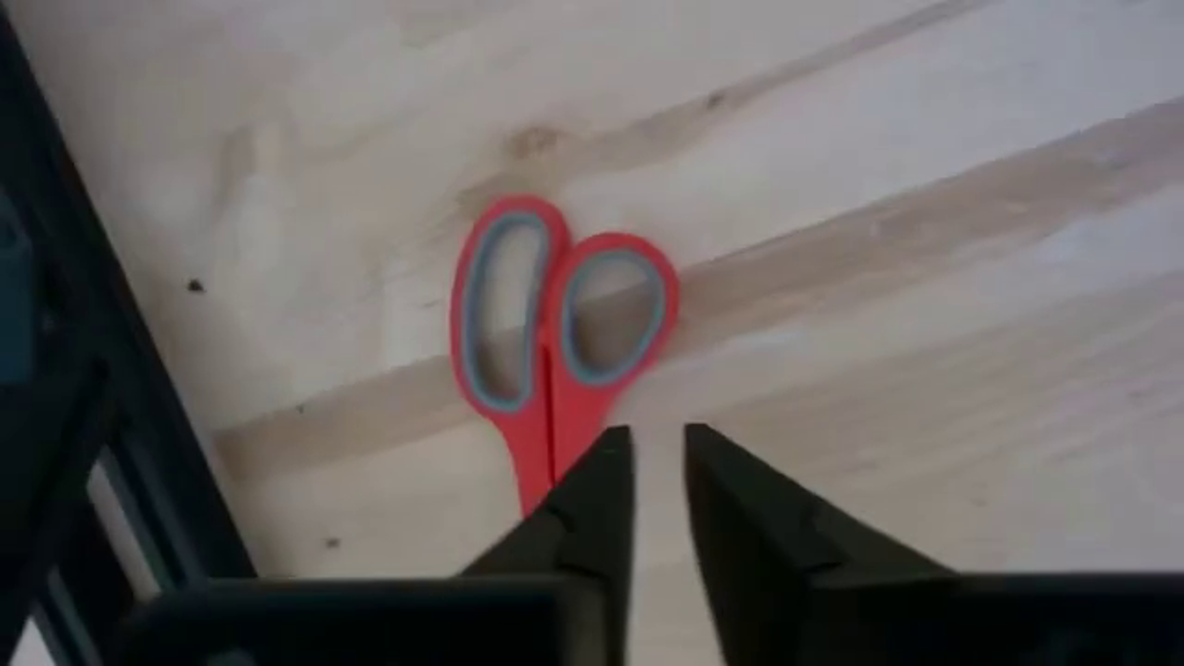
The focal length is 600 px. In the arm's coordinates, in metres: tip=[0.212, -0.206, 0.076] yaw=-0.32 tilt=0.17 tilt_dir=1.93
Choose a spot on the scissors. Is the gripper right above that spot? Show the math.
Scissors: at (552, 343)
Going straight down, the gripper lands at: (659, 343)
Gap right in the image: about -0.035 m
Gap up in the image: about 0.000 m
Image right, in the arm's axes = (cos(yaw), sin(yaw)) = (cos(-0.32), sin(-0.32)) = (0.949, -0.315)
Image up, in the arm's axes = (-sin(yaw), cos(yaw)) = (0.315, 0.949)
Move = gap right * image right + gap up * image up = -0.035 * (0.949, -0.315) + 0.000 * (0.315, 0.949) = (-0.033, 0.011) m
New position = tip + move = (0.212, -0.206) + (-0.033, 0.011) = (0.179, -0.195) m
Distance to move = sqrt((-0.033)^2 + 0.011^2) = 0.035 m
Lined up (within 0.02 m)? 0.035 >= 0.02, so no
